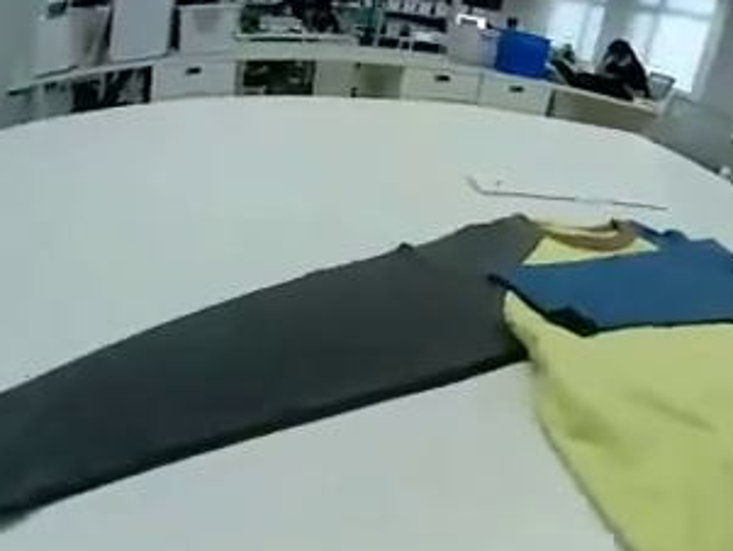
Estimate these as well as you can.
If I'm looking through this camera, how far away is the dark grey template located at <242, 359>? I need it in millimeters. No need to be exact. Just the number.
269
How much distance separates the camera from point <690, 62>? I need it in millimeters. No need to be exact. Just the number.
4322
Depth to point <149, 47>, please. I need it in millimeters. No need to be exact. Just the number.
2002
